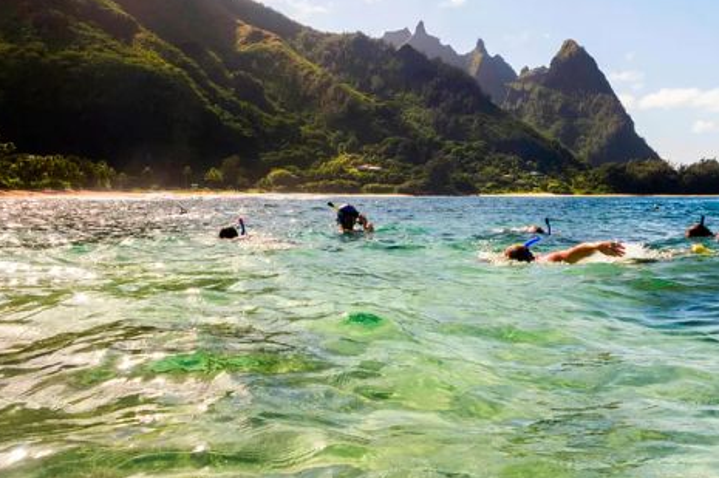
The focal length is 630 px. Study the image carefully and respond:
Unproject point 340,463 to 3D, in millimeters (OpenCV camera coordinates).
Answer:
(-118, 1555, 4486)

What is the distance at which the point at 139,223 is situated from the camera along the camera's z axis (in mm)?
31999

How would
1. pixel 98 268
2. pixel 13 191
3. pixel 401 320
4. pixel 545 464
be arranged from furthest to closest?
pixel 13 191, pixel 98 268, pixel 401 320, pixel 545 464

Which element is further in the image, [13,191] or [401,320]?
[13,191]

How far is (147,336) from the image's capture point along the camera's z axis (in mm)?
8124

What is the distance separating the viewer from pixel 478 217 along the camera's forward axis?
4805cm

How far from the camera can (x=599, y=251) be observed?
17521 millimetres

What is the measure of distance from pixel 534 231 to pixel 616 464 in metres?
25.3

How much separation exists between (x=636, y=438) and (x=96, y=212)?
41273mm

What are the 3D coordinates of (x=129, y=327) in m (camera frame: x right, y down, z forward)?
(-3.02, 1.15, 8.64)

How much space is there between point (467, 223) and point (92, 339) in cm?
3302

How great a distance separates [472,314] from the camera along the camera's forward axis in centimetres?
1008

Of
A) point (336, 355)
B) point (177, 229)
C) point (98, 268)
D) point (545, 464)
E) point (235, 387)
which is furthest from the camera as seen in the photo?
point (177, 229)

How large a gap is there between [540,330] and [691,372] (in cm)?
233

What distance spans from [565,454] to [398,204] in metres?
70.4

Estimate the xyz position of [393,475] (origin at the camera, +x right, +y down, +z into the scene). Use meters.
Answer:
(0.24, 1.58, 4.30)

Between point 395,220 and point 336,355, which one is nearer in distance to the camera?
point 336,355

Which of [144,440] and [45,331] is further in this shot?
[45,331]

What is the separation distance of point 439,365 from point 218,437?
9.70 feet

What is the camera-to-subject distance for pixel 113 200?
2539 inches

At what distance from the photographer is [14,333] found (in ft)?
27.7

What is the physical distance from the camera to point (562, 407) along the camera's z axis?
5.79 meters

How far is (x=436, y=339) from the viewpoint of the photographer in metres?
8.43
